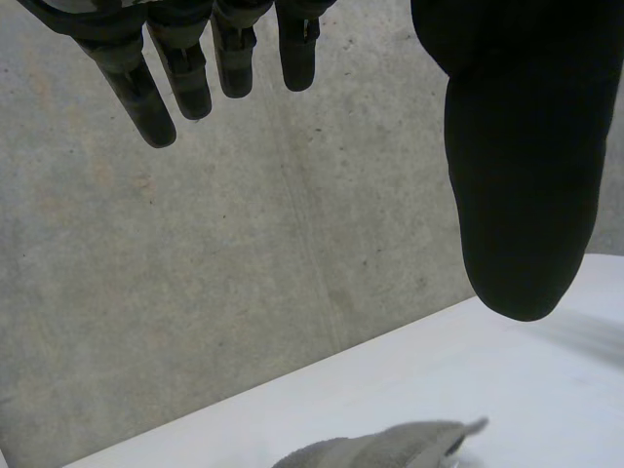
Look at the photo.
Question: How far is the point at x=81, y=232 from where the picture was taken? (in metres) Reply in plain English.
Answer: The range from the camera to the point at x=81, y=232 is 0.614 m.

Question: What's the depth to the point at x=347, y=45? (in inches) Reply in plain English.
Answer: In this image, the depth of the point at x=347, y=45 is roughly 28.6 in.

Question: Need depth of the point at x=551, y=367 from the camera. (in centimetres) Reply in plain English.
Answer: In this image, the depth of the point at x=551, y=367 is roughly 52.3 cm.

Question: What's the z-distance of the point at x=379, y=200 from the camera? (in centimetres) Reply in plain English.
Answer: Looking through the camera, the point at x=379, y=200 is about 76.6 cm away.

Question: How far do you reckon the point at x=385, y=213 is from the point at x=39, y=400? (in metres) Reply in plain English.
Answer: The distance of the point at x=385, y=213 from the point at x=39, y=400 is about 0.683 m.

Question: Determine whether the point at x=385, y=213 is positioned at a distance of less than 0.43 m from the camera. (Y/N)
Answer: N

